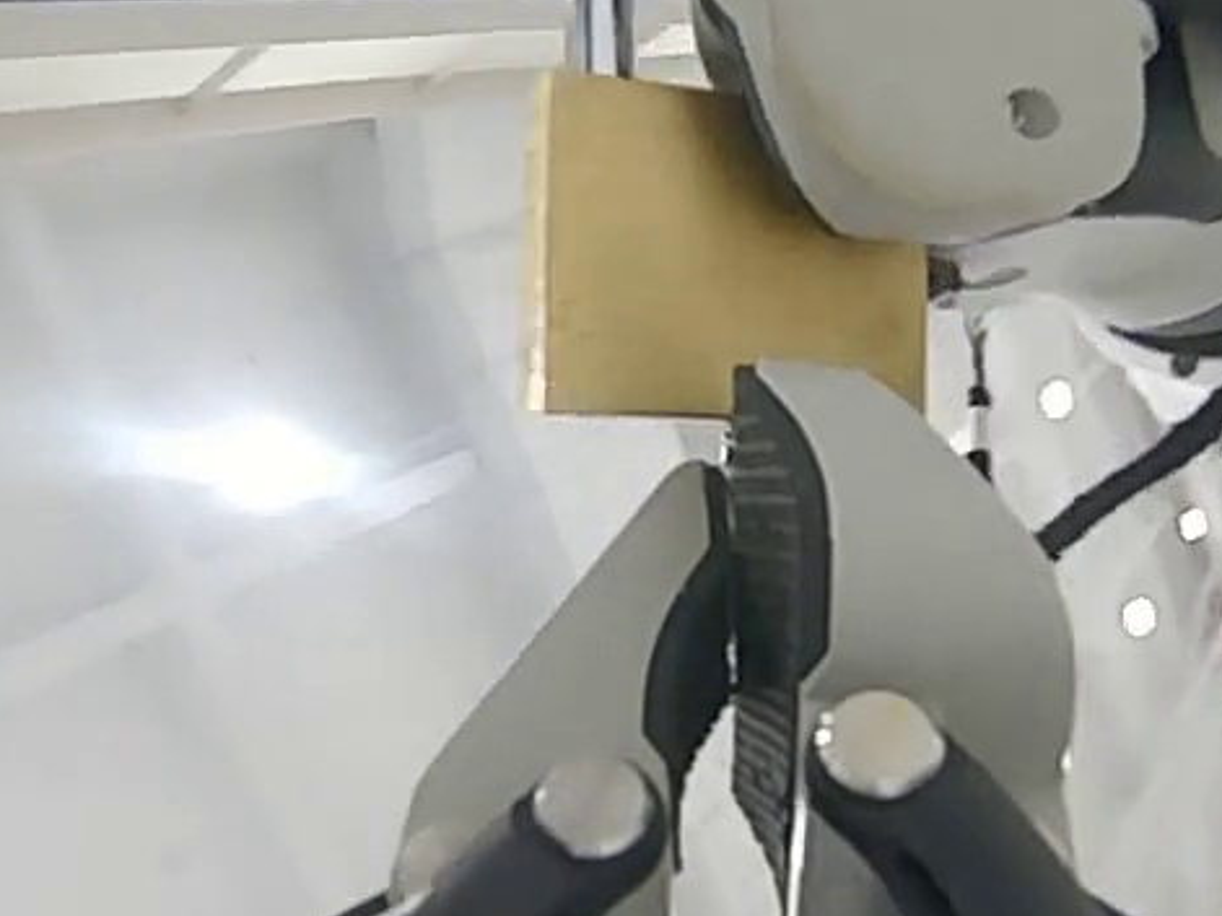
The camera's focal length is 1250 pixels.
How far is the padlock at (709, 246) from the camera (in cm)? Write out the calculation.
Actual span ≈ 4.0 cm
Endpoints: (528, 243), (920, 251)
Apparent span = √((920 - 528)² + (251 - 243)²) = 392 px
Distance from the camera = focal length × actual span / apparent span = 1250 × 4.0 / 392 = 12.8 cm
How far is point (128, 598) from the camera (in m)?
3.03
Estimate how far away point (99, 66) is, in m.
3.00
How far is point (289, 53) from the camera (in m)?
3.26
